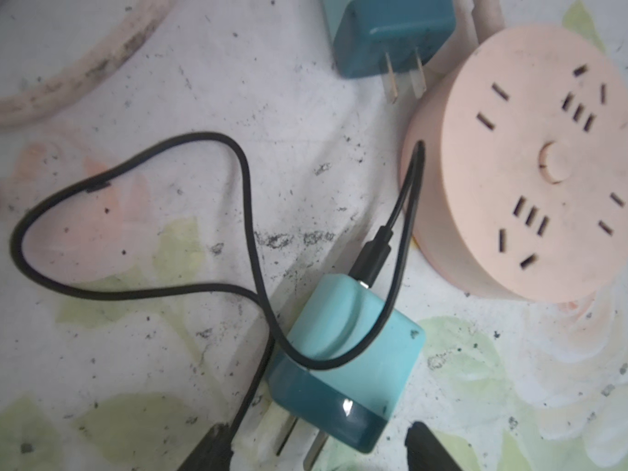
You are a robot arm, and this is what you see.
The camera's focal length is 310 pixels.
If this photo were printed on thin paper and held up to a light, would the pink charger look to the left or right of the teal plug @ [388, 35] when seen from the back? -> Left
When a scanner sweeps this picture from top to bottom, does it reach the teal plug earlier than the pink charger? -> Yes
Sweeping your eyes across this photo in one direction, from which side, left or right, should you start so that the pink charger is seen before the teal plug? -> Right
